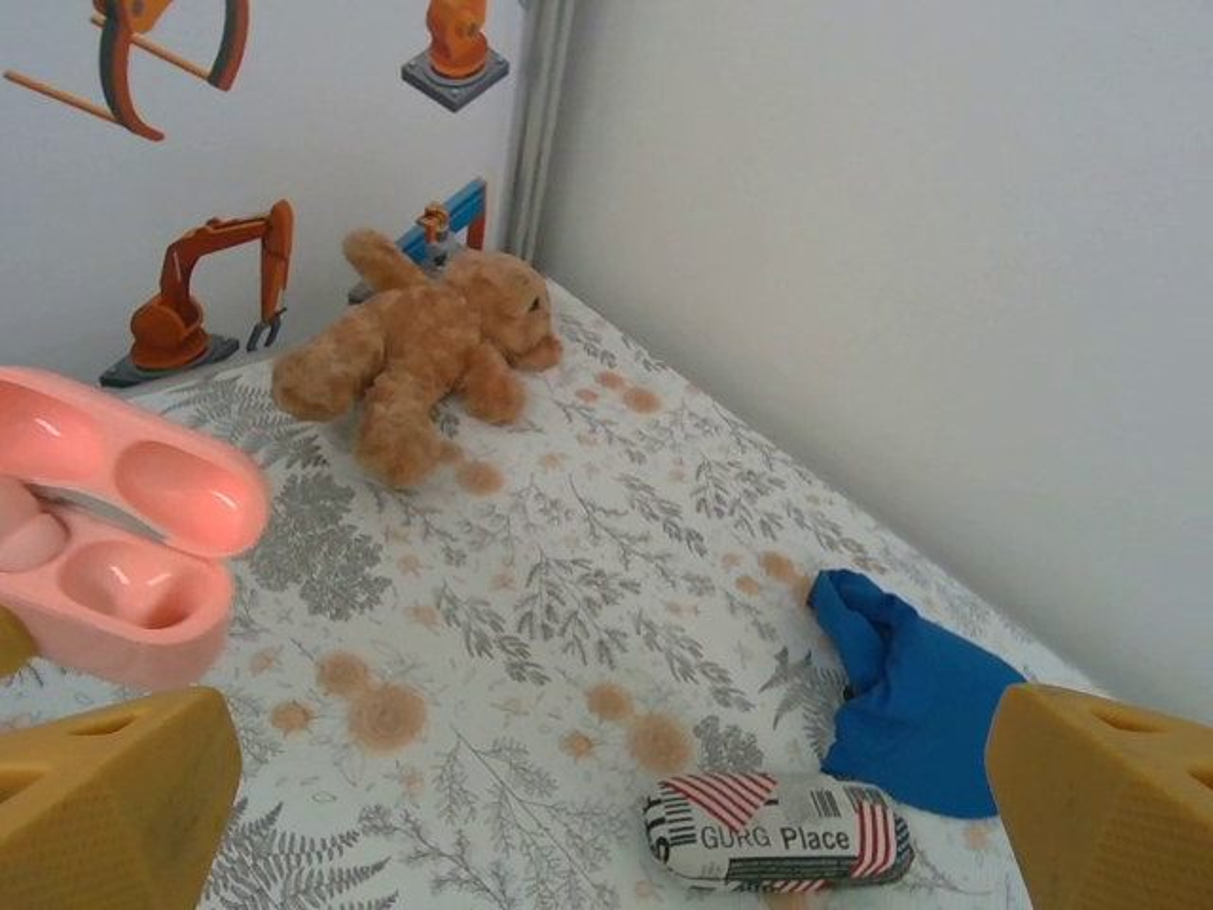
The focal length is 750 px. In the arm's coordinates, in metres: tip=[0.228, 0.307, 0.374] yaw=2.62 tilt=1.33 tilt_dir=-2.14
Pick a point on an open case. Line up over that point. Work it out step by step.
Open case: at (114, 548)
Going straight down, the gripper lands: below the image
Gap right in the image: about -0.091 m
Gap up in the image: about 0.048 m
Image right, in the arm's axes = (cos(yaw), sin(yaw)) = (cos(2.62), sin(2.62)) = (-0.867, 0.498)
Image up, in the arm's axes = (-sin(yaw), cos(yaw)) = (-0.498, -0.867)
Move = gap right * image right + gap up * image up = -0.091 * (-0.867, 0.498) + 0.048 * (-0.498, -0.867) = (0.055, -0.087) m
Goal = tip + move = (0.228, 0.307) + (0.055, -0.087) = (0.283, 0.220) m
Distance to move = sqrt(0.055^2 + (-0.087)^2) = 0.103 m
Lined up already (within 0.02 m)? 0.103 >= 0.02, so no
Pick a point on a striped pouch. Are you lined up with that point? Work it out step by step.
Striped pouch: at (778, 827)
Going straight down, the gripper lands: below the image
Gap right in the image: about 0.161 m
Gap up in the image: about 0.137 m
Image right, in the arm's axes = (cos(yaw), sin(yaw)) = (cos(2.62), sin(2.62)) = (-0.867, 0.498)
Image up, in the arm's axes = (-sin(yaw), cos(yaw)) = (-0.498, -0.867)
Move = gap right * image right + gap up * image up = 0.161 * (-0.867, 0.498) + 0.137 * (-0.498, -0.867) = (-0.208, -0.039) m
Goal = tip + move = (0.228, 0.307) + (-0.208, -0.039) = (0.020, 0.268) m
Distance to move = sqrt((-0.208)^2 + (-0.039)^2) = 0.212 m
Lined up (within 0.02 m)? 0.212 >= 0.02, so no
